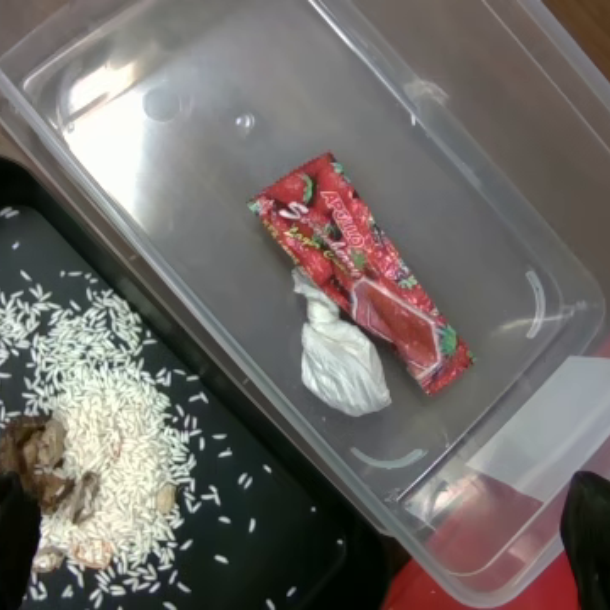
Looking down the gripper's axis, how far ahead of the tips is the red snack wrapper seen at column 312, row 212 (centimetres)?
Around 20.3 cm.
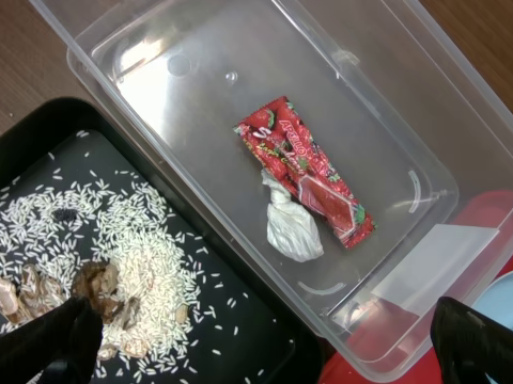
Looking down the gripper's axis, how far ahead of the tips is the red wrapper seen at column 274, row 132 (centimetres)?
Around 20.2 cm.
